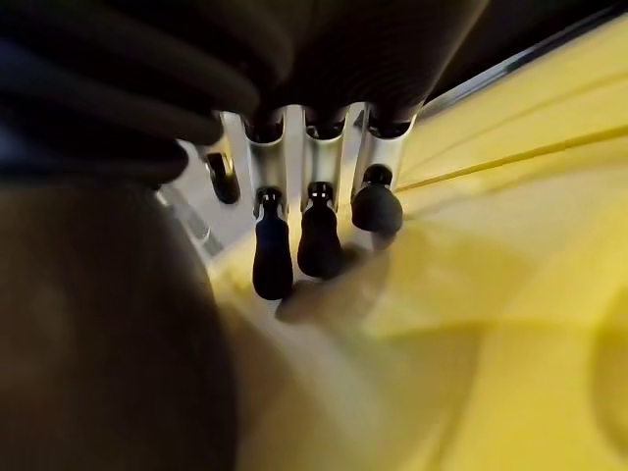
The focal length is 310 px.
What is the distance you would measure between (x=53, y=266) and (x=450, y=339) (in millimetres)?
108

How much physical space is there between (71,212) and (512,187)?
0.153m

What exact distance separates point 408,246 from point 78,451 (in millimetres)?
124

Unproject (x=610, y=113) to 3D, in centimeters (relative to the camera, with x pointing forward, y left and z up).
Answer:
(12.4, -12.7, 5.6)

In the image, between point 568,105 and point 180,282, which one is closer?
point 180,282

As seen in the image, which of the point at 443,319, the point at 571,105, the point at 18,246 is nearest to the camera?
the point at 18,246

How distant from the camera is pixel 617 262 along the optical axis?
0.283 ft

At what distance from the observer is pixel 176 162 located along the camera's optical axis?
0.066 metres

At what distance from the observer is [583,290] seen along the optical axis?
3.36 inches

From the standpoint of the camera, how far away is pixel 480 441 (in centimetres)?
7.1

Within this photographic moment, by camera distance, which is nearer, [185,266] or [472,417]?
[472,417]

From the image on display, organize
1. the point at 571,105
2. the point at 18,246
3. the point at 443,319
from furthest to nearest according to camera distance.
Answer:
the point at 571,105 → the point at 443,319 → the point at 18,246

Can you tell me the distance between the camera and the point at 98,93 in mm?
52

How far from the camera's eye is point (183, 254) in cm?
11.6

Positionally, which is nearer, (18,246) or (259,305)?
(18,246)

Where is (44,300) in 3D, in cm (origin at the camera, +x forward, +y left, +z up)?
(7.0, 5.7, -1.1)

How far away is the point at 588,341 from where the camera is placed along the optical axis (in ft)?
0.249

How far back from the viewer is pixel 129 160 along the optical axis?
0.063 metres

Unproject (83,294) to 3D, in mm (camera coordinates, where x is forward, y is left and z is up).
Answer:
(78, 54, -11)

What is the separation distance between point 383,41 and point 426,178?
0.131 metres

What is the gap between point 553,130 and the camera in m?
0.135

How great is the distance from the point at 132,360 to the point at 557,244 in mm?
133
